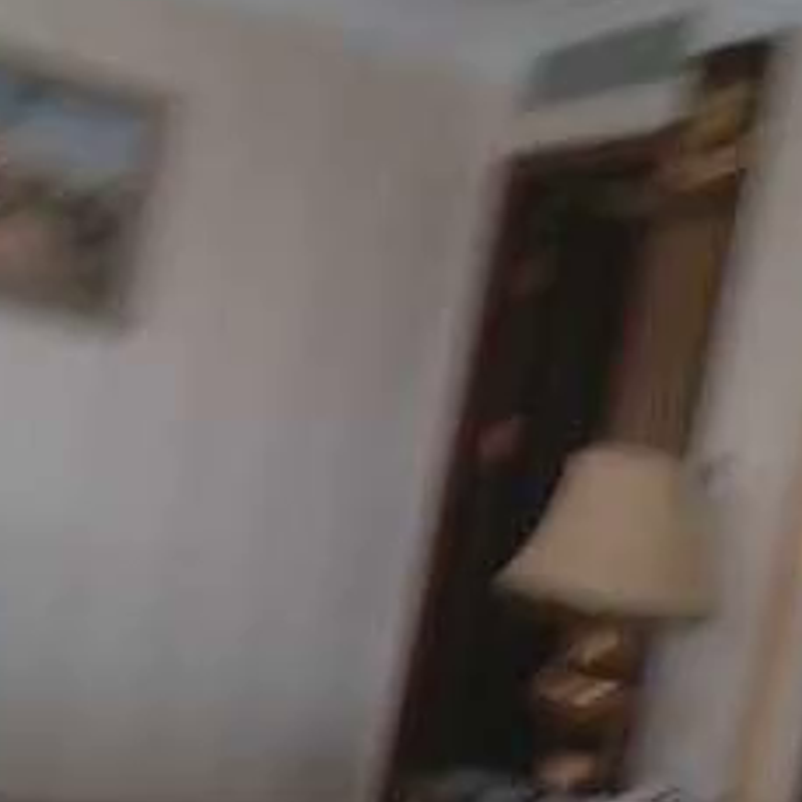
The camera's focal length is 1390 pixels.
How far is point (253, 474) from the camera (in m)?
3.842
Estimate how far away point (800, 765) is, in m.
2.635
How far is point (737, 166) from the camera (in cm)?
303.6
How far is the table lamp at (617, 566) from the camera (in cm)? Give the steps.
Actual size: about 61.6 cm
Edge pixels: (536, 715), (676, 461)
Size in the image = sqrt((676 - 536)^2 + (715 - 461)^2) = 290 px
Distance from the camera = focal length * actual size / size in the image = 1390 * 61.6 / 290 = 295.3 cm
